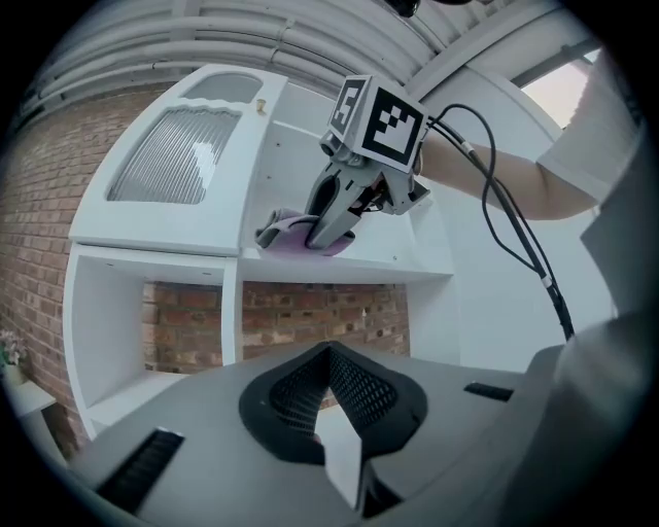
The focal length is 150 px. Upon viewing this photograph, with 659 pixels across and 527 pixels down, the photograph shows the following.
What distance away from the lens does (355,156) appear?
0.409 ft

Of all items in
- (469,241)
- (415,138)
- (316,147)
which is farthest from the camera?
(469,241)

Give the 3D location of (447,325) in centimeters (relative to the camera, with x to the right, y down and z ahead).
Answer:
(48.0, 25.4, 51.8)

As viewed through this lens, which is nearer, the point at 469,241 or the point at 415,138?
the point at 415,138

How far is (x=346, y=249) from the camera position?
0.591m

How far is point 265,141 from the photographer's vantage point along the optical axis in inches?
11.96

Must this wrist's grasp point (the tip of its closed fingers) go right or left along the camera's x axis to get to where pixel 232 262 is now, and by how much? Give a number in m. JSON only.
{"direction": "left", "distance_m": 0.134}

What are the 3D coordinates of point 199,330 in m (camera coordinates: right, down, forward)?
(-0.382, 0.199, 0.358)

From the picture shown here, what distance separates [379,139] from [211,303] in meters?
0.536

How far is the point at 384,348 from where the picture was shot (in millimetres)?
678

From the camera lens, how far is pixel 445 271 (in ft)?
1.585

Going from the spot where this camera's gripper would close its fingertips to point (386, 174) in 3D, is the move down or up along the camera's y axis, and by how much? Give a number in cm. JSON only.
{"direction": "up", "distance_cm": 13.1}

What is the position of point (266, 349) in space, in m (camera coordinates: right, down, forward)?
(-0.201, 0.276, 0.441)

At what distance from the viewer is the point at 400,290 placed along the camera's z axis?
81.9 cm

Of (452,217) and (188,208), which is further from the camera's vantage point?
(452,217)

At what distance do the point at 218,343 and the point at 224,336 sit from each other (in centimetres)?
33.5

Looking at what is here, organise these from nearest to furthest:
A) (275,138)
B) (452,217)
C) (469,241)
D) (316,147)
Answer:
(275,138) < (316,147) < (469,241) < (452,217)

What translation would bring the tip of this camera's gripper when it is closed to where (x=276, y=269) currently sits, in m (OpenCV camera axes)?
(-0.102, -0.043, 0.160)

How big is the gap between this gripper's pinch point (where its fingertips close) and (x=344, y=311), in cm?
52.7

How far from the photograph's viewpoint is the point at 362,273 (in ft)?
1.182

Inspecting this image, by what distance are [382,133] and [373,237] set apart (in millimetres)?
449

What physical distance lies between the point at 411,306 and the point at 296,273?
0.613m

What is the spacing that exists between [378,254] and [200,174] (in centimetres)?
49.5

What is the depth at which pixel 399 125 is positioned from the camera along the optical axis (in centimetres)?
9.3

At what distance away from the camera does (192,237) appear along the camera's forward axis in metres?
0.151

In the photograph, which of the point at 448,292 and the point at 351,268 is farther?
the point at 448,292

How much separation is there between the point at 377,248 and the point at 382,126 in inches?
17.29
